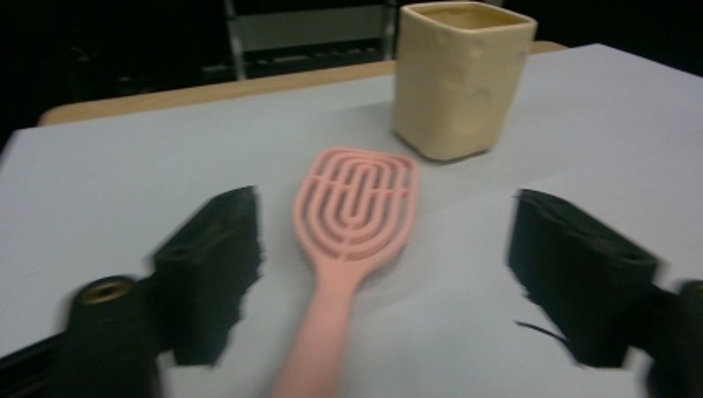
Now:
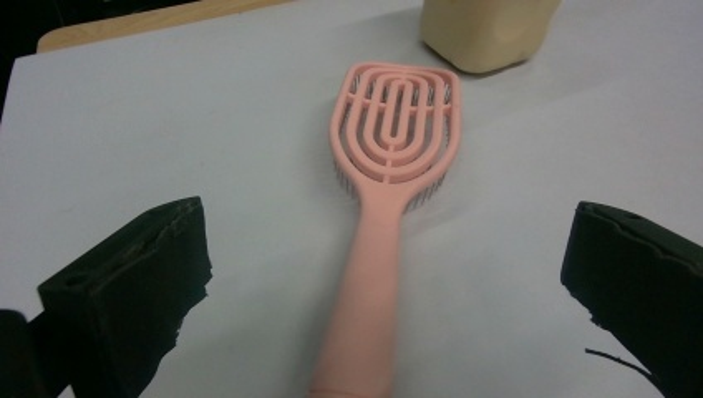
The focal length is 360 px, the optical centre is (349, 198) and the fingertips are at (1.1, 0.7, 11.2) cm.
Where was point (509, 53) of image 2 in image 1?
[469, 145]
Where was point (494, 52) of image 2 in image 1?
[454, 143]
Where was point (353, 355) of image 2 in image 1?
out of view
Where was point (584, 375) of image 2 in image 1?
out of view
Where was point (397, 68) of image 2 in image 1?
[364, 154]
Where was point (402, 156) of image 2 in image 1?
[359, 235]
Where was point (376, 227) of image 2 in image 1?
[328, 301]
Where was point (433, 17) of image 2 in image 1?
[402, 111]
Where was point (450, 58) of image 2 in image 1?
[417, 147]
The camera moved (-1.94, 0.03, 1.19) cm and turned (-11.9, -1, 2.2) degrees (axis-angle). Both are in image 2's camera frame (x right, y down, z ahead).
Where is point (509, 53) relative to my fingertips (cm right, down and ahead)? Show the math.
Match in image 1: (469, 145)
Lens distortion: small
Corrected for the turn = (469, 145) rotated by (11.9, 1, -2.2) degrees = (479, 59)
Disparity in x = 479 - 509 = -30 px
Pixels from centre = 479 - 349 = 130 px
Depth = (focal length × move right - pixels from centre × move ahead) / disparity = (360 × (-1.94) - 130 × 1.19) / (-30) = (-698.4 - 154.7) / (-30) = -853.1 / (-30) = 28.4 cm
Right of the camera = (x - centre x) × depth / focal length = (509 - 349) × 28.4 / 360 = 12.6 cm
Down from the camera = (y - centre y) × depth / focal length = (53 - 198) × 28.4 / 360 = -11.4 cm
From the fingertips = (right, down, depth) - fingertips = (12.6, -11.4, 28.4) - (1.1, 0.7, 11.2) = (11.5, -12.1, 17.2) cm
Would the fingertips close on that exact spot? no
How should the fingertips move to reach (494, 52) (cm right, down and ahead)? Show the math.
Match in image 1: (454, 143)
Lens distortion: small
Corrected for the turn = (454, 143) rotated by (11.9, 1, -2.2) degrees = (463, 58)
Disparity in x = 463 - 494 = -31 px
Pixels from centre = 463 - 349 = 114 px
Depth = (focal length × move right - pixels from centre × move ahead) / disparity = (360 × (-1.94) - 114 × 1.19) / (-31) = (-698.4 - 135.66) / (-31) = -834.06 / (-31) = 26.9 cm
Right of the camera = (x - centre x) × depth / focal length = (494 - 349) × 26.9 / 360 = 10.8 cm
Down from the camera = (y - centre y) × depth / focal length = (52 - 198) × 26.9 / 360 = -10.9 cm
From the fingertips = (right, down, depth) - fingertips = (10.8, -10.9, 26.9) - (1.1, 0.7, 11.2) = (9.7, -11.6, 15.7) cm
Would the fingertips close on that exact spot? no
